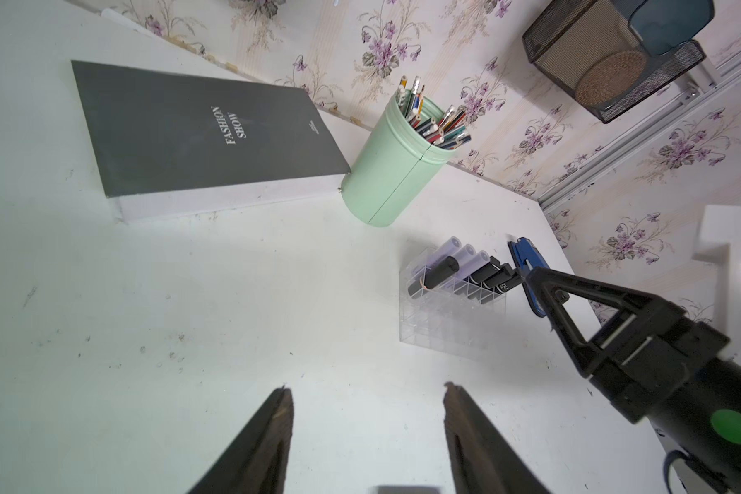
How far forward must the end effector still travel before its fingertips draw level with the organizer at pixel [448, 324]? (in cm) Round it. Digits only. 25
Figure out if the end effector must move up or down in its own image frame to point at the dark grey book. up
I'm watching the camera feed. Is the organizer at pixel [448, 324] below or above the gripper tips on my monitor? above
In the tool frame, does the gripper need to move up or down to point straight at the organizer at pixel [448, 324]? down
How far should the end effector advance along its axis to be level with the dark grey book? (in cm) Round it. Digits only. 26
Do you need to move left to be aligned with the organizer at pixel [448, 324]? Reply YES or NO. NO
